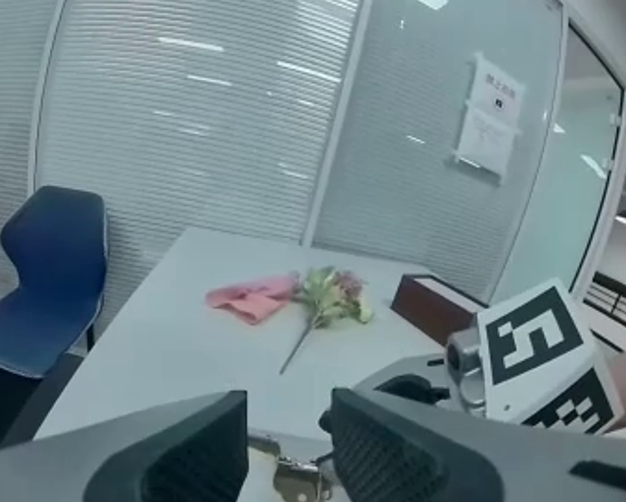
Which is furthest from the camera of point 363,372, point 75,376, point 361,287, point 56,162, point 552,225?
point 552,225

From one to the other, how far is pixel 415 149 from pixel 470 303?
71.6 cm

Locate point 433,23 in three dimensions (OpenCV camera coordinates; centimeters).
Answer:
(50.0, -92.3, 92.3)

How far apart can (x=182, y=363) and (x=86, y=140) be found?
0.941 m

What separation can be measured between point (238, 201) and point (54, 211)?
26.31 inches

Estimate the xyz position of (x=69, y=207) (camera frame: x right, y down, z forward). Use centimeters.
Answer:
(-83.8, -15.8, 77.2)

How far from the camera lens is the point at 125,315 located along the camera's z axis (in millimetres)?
391

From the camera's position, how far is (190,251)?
2.361 feet

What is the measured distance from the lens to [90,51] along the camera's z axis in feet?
2.257

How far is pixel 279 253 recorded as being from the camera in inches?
35.58

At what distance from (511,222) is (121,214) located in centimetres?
177.8

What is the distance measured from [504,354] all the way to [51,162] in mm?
1295

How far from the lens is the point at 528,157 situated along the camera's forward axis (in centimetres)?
121.4

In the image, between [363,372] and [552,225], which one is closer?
[363,372]

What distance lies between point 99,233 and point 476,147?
1.523 metres

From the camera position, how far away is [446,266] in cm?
128.4

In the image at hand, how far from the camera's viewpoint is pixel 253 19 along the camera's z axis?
0.795m

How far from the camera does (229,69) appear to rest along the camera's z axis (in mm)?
834

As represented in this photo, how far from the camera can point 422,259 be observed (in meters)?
1.237

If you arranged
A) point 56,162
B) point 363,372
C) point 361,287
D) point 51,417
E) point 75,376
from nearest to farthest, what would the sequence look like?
point 51,417, point 75,376, point 363,372, point 361,287, point 56,162

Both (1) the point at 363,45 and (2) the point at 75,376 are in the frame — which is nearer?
(2) the point at 75,376

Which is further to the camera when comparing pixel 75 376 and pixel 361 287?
pixel 361 287

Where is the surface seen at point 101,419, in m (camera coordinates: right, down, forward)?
(-0.217, 0.175, 0.218)
